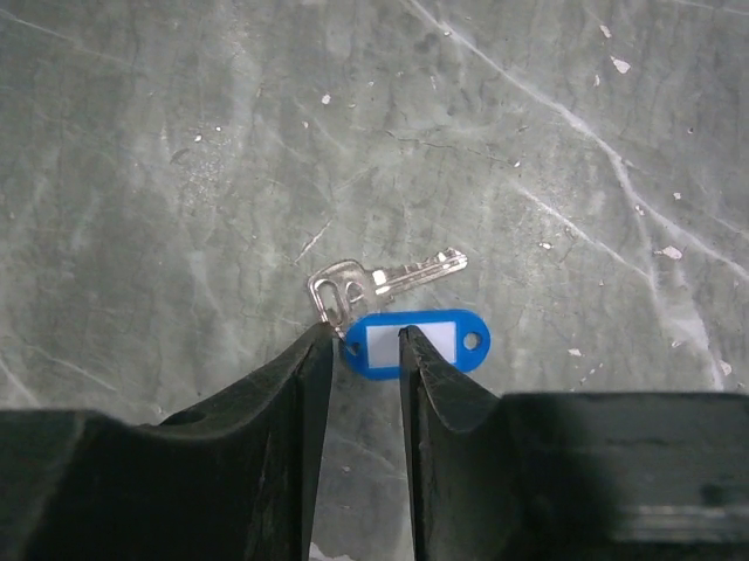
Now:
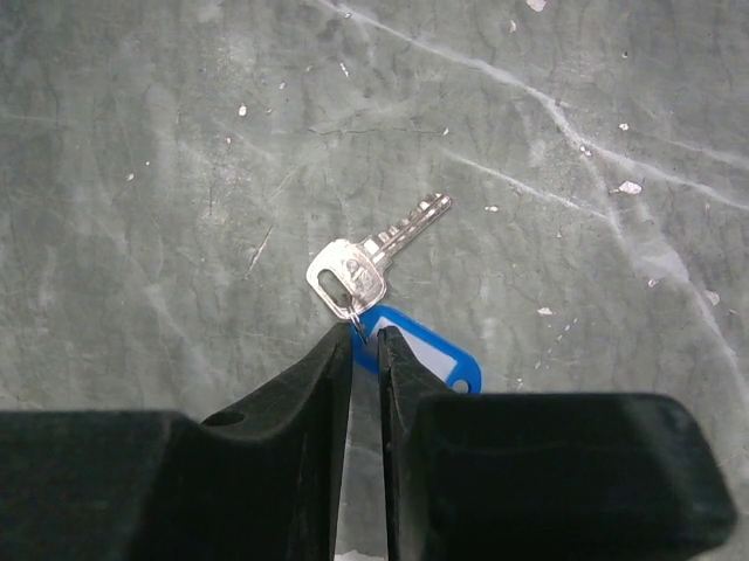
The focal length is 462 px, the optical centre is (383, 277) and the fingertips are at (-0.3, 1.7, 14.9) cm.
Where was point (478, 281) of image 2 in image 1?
[519, 311]
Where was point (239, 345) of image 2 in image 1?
[273, 329]
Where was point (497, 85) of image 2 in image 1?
[573, 132]
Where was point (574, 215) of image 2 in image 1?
[618, 267]
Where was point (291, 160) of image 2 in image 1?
[364, 158]
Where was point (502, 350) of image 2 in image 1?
[529, 381]
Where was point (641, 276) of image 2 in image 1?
[667, 336]
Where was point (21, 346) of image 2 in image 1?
[41, 287]
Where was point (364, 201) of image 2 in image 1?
[427, 213]
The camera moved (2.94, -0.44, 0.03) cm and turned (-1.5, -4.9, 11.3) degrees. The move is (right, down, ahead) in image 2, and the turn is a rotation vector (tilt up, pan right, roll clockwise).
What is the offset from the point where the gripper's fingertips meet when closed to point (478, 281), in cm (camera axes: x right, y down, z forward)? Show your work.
Same point in image 1: (519, 311)
Lens distortion: small
Corrected for the turn = (519, 311) rotated by (1.5, 4.9, -11.3) degrees = (566, 268)
Parallax in x = 566 - 478 = 88 px
Pixels from centre = 566 - 383 = 183 px
Depth = (focal length * move right - pixels from centre * move ahead) / parallax = (462 * 2.94 - 183 * 0.03) / 88 = (1358.28 - 5.49) / 88 = 1352.79 / 88 = 15.4 cm
Right of the camera = (x - centre x) * depth / focal length = (478 - 383) * 15.4 / 462 = 3.2 cm
Down from the camera = (y - centre y) * depth / focal length = (281 - 277) * 15.4 / 462 = 0.1 cm
From the fingertips = (right, down, depth) - fingertips = (3.2, 0.1, 15.4) - (-0.3, 1.7, 14.9) = (3.5, -1.6, 0.5) cm
Between the fingers? maybe
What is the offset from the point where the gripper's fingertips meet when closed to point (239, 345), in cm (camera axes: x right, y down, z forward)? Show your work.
Same point in image 1: (273, 329)
Lens distortion: small
Corrected for the turn = (273, 329) rotated by (1.5, 4.9, -11.3) degrees = (325, 332)
Parallax in x = 325 - 239 = 86 px
Pixels from centre = 325 - 383 = -58 px
Depth = (focal length * move right - pixels from centre * move ahead) / parallax = (462 * 2.94 - (-58) * 0.03) / 86 = (1358.28 - (-1.74)) / 86 = 1360.02 / 86 = 15.8 cm
Right of the camera = (x - centre x) * depth / focal length = (239 - 383) * 15.8 / 462 = -4.9 cm
Down from the camera = (y - centre y) * depth / focal length = (345 - 277) * 15.8 / 462 = 2.3 cm
From the fingertips = (right, down, depth) - fingertips = (-4.9, 2.3, 15.8) - (-0.3, 1.7, 14.9) = (-4.6, 0.6, 0.9) cm
Between the fingers? maybe
